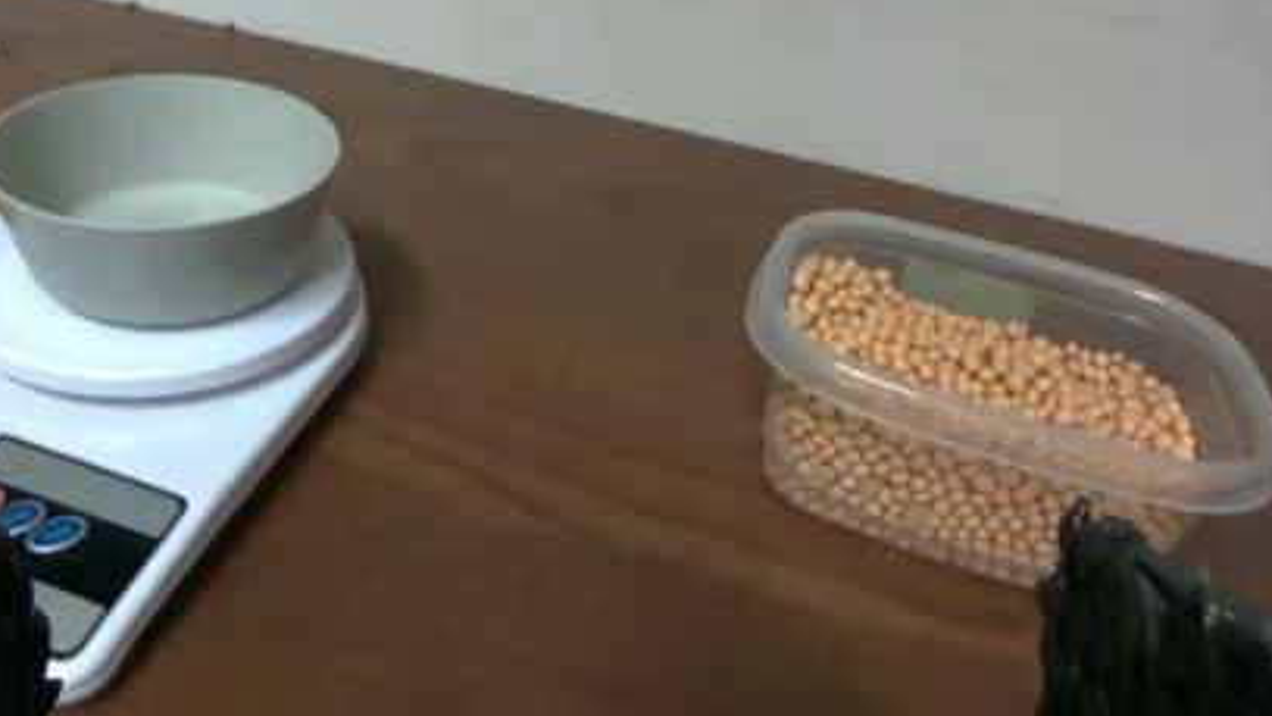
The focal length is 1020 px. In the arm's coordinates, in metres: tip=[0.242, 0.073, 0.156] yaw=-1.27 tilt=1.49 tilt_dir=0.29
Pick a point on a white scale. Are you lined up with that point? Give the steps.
White scale: at (39, 420)
Where the gripper would land if it went straight down: below the picture
Error right in the picture ≈ -0.139 m
Error up in the picture ≈ 0.183 m
Picture right, in the arm's axes = (cos(yaw), sin(yaw)) = (cos(-1.27), sin(-1.27)) = (0.296, -0.955)
Picture up, in the arm's axes = (-sin(yaw), cos(yaw)) = (0.955, 0.296)
Move = error right × picture right + error up × picture up = -0.139 × (0.296, -0.955) + 0.183 × (0.955, 0.296) = (0.134, 0.187) m
Target = tip + move = (0.242, 0.073) + (0.134, 0.187) = (0.376, 0.260) m
Distance to move = √(0.134² + 0.187²) = 0.230 m
Lined up (within 0.02 m)? 0.230 ≥ 0.02, so no
